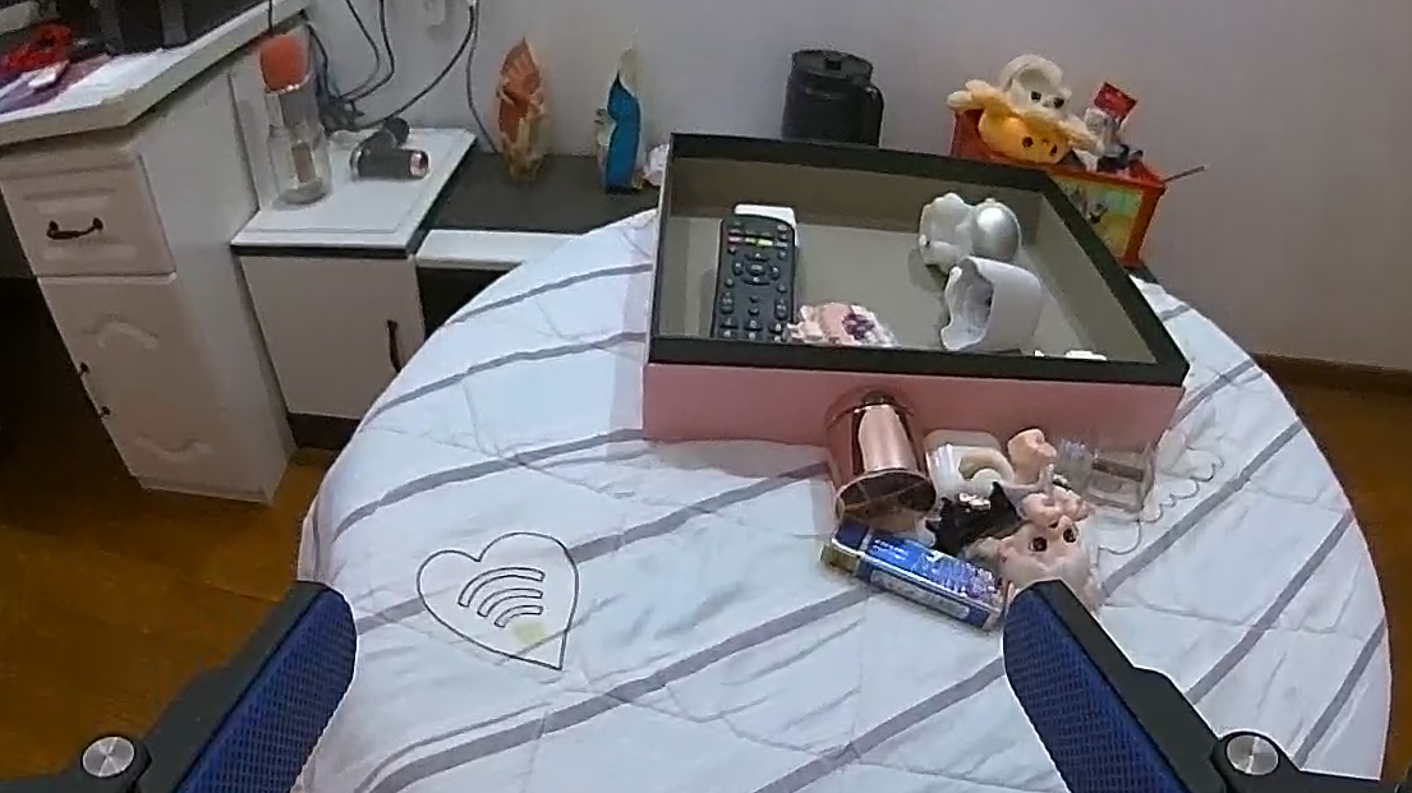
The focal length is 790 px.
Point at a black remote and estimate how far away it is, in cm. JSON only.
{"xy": [758, 250], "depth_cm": 44.8}
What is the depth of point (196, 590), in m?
1.06
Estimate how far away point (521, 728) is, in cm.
25.4
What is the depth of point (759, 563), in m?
0.32
